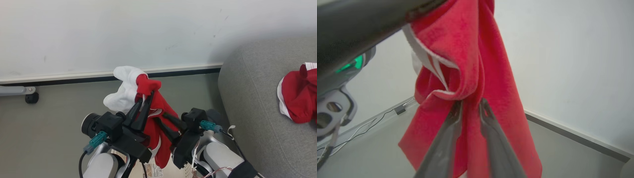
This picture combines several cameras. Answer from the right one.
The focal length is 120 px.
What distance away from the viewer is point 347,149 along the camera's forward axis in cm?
69.3

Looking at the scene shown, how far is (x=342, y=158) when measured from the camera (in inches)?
25.39

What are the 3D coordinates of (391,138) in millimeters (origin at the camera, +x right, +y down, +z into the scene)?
(-504, 246, 719)

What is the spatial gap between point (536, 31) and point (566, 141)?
1.813ft

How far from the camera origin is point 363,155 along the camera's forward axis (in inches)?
25.42

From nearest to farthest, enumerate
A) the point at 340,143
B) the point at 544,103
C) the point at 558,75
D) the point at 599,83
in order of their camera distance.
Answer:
the point at 599,83 < the point at 558,75 < the point at 544,103 < the point at 340,143

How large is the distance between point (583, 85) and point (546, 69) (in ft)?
0.479

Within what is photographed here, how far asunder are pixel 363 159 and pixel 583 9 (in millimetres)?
1154

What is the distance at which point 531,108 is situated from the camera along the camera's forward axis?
0.679m

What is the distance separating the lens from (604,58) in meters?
0.377

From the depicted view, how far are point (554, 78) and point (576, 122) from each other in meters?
0.232

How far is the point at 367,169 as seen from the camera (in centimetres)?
57.8

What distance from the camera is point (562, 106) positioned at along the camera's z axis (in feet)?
1.807

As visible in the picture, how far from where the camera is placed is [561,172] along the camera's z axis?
504 mm

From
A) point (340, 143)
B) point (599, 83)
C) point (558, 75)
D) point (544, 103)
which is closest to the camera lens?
point (599, 83)

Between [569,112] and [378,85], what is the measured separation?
3.629 ft

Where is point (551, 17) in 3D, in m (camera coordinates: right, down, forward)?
(0.276, -0.293, 0.424)

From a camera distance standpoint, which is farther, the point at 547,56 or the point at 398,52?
the point at 398,52

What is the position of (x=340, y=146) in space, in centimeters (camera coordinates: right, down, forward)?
(-85.7, 30.3, 72.3)

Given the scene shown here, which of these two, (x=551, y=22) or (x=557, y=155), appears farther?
(x=557, y=155)

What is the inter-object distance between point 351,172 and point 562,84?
1.096 metres

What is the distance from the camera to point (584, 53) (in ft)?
1.342

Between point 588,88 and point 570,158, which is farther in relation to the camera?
point 570,158
